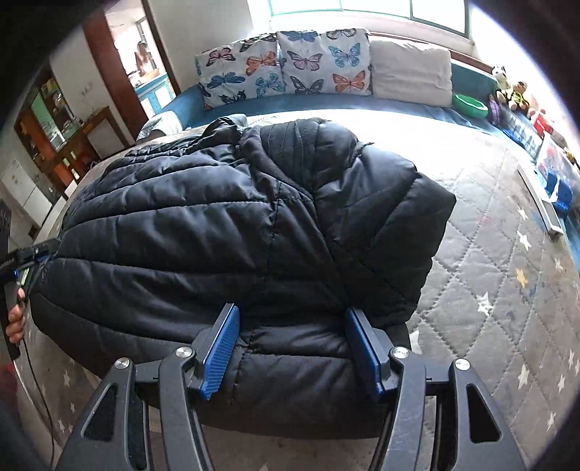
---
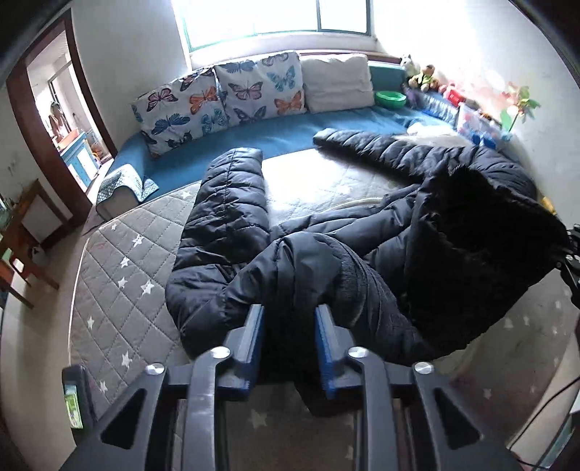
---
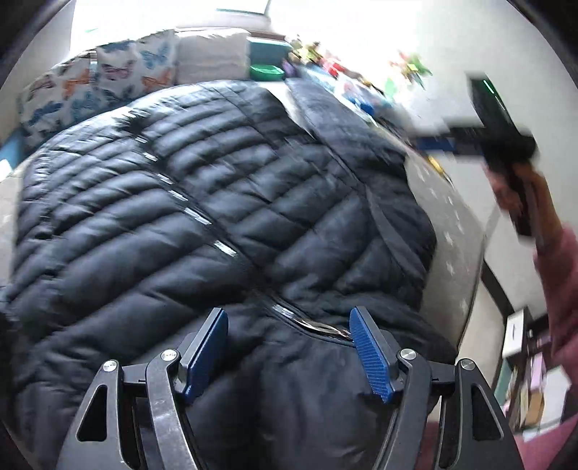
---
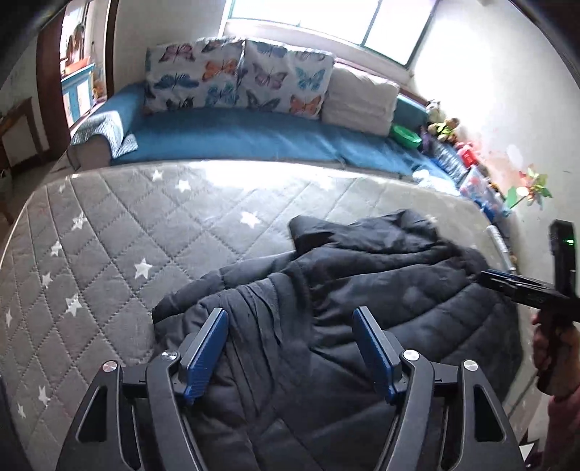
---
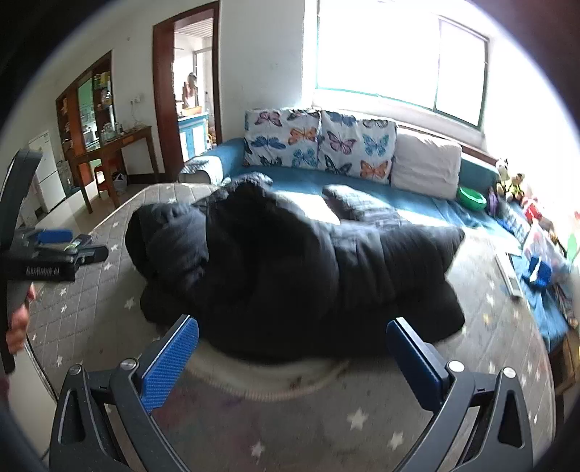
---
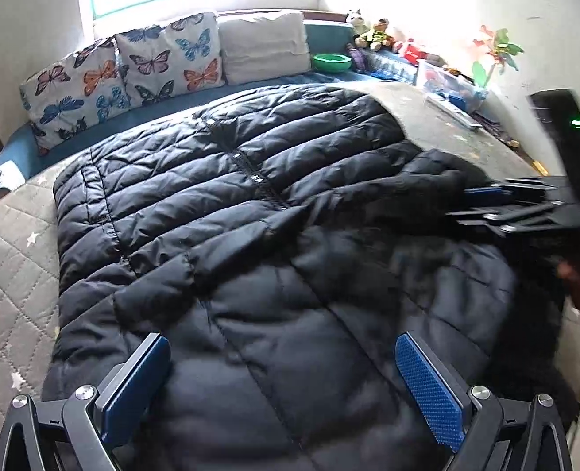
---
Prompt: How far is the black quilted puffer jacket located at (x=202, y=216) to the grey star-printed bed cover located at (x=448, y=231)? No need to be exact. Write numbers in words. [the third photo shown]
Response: Forty-two centimetres.

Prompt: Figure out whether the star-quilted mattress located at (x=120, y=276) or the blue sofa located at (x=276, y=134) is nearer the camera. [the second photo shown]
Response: The star-quilted mattress.

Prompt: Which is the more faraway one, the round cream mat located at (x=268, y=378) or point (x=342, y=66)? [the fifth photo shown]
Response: Point (x=342, y=66).

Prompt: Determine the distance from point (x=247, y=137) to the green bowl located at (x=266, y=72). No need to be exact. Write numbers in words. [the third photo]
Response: One hundred seventy-one centimetres.

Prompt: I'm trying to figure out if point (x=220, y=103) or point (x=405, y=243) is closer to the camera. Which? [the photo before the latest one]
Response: Point (x=405, y=243).

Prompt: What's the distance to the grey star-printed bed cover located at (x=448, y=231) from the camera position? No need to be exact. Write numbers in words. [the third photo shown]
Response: Thirty-five centimetres.

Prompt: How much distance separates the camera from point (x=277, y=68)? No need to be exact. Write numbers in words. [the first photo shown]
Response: One hundred seven centimetres.

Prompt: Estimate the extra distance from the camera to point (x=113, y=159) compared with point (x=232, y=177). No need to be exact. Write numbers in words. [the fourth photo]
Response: Forty-two centimetres.

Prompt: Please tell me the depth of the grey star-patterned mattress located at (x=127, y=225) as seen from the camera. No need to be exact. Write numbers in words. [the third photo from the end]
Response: Twenty-five centimetres.

